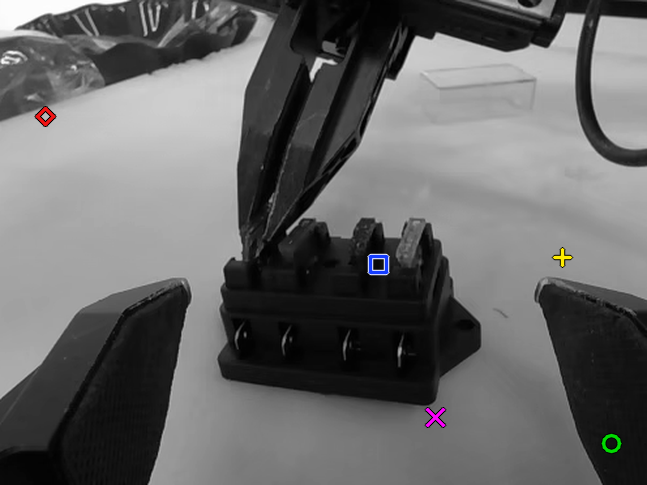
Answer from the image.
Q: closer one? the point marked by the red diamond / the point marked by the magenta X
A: the point marked by the magenta X
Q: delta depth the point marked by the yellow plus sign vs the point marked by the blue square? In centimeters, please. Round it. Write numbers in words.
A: five centimetres
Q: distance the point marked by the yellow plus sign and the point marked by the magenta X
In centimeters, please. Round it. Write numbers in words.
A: ten centimetres
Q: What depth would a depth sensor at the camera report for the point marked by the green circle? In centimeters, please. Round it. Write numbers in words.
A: eight centimetres
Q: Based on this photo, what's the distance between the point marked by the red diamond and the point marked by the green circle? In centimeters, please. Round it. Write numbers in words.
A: forty-four centimetres
